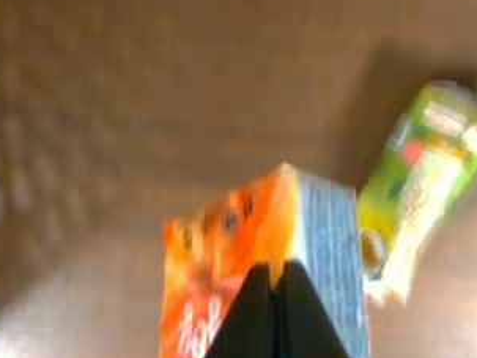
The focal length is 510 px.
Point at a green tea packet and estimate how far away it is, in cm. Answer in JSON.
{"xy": [449, 131], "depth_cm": 32.5}
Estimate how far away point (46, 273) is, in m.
0.38
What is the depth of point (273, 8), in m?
0.36
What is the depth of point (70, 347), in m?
0.39
